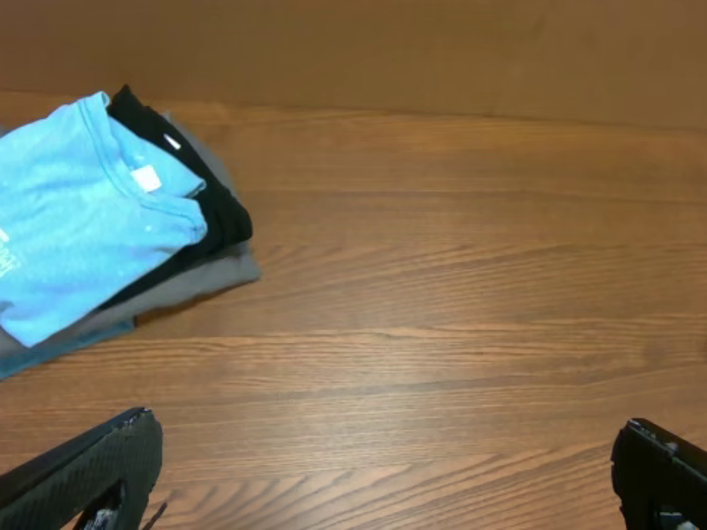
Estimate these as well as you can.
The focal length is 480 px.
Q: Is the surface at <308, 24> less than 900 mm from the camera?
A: Yes.
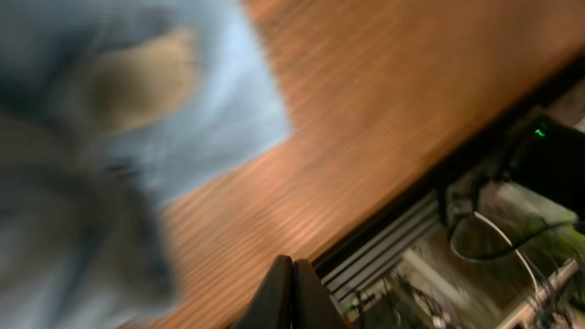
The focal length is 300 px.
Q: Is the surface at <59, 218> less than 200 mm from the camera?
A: Yes.
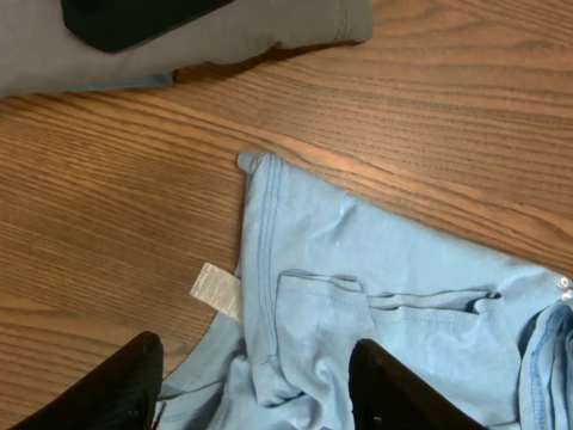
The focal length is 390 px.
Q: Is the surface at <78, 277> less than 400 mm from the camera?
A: Yes.
